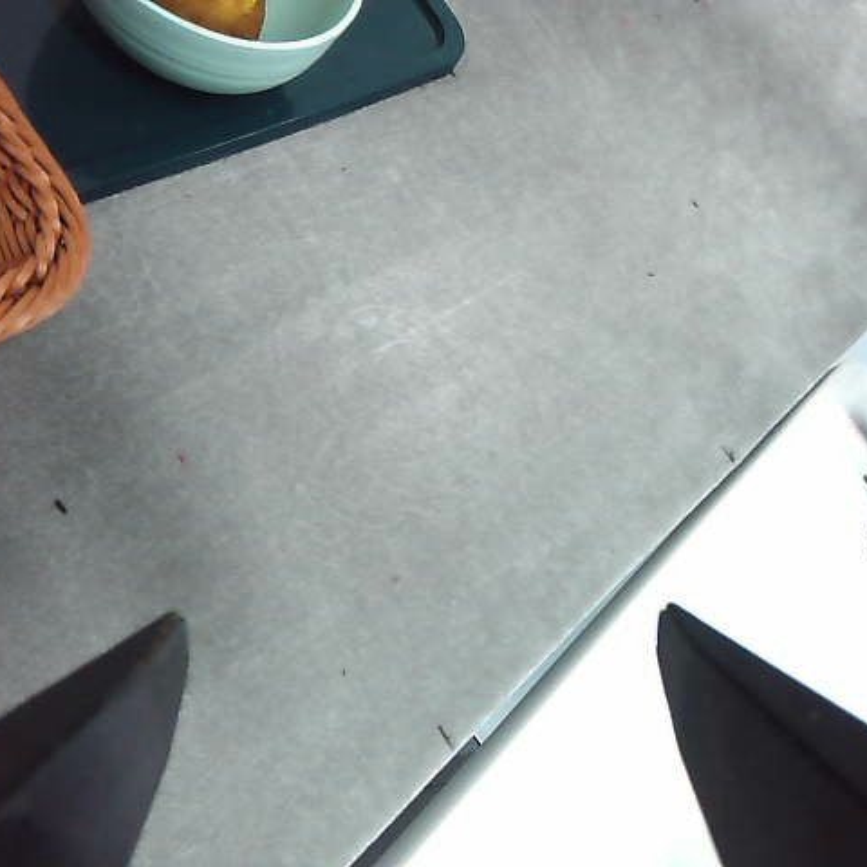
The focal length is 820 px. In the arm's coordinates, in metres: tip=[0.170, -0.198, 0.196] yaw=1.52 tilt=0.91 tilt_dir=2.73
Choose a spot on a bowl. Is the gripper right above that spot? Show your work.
Bowl: pixel (201, 58)
Where the gripper would land: (207, 753)
Gap right in the picture ≈ -0.041 m
Gap up in the picture ≈ 0.236 m
Picture right, in the arm's axes = (cos(yaw), sin(yaw)) = (cos(1.52), sin(1.52)) = (0.051, 0.999)
Picture up, in the arm's axes = (-sin(yaw), cos(yaw)) = (-0.999, 0.051)
Move = gap right · picture right + gap up · picture up = -0.041 · (0.051, 0.999) + 0.236 · (-0.999, 0.051) = (-0.238, -0.029) m
New position = tip + move = (0.170, -0.198) + (-0.238, -0.029) = (-0.068, -0.227) m
Length of the move = √((-0.238)² + (-0.029)²) = 0.240 m
Lined up (within 0.02 m)? 0.240 ≥ 0.02, so no
